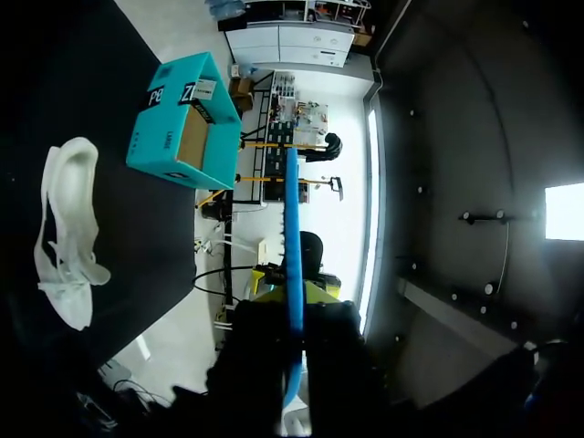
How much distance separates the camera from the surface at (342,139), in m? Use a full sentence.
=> Looking through the camera, the surface at (342,139) is about 3.30 m away.
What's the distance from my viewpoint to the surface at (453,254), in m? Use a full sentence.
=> Measured from the camera, the surface at (453,254) is 2.00 m away.
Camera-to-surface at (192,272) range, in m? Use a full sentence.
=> The surface at (192,272) has a depth from the camera of 0.63 m.
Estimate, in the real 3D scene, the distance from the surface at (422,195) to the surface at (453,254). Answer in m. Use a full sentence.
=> In the real scene, the surface at (422,195) and the surface at (453,254) are separated by 1.20 m, point to point.
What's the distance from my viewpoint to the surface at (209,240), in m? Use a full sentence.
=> In this image, the depth of the surface at (209,240) is roughly 2.51 m.
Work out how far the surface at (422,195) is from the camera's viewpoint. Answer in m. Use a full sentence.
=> The depth at the surface at (422,195) is 2.82 m.
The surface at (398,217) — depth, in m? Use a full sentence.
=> Judging by eye, the surface at (398,217) is 3.04 m from the camera.
